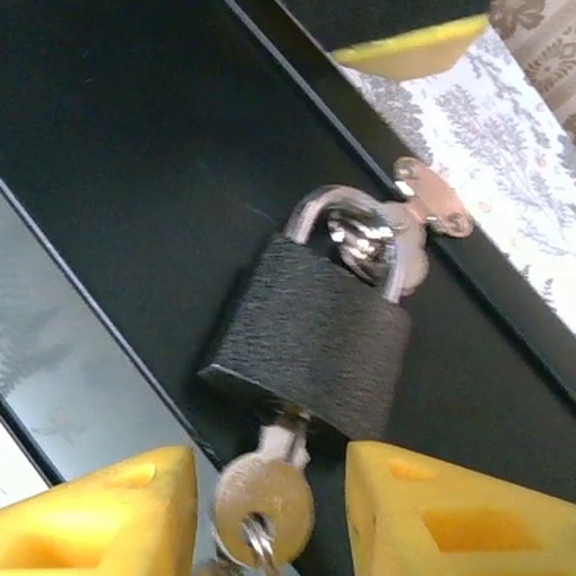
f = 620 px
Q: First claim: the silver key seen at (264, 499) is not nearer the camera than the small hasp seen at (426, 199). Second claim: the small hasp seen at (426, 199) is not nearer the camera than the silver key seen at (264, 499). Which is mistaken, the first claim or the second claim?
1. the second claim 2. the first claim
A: 2
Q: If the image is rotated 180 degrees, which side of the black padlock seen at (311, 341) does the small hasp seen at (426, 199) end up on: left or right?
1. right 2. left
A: 2
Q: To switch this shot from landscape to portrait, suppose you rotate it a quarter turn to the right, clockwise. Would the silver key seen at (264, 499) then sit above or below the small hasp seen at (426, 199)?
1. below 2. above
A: 2
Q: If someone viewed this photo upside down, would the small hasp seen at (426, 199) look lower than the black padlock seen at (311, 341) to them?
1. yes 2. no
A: 1
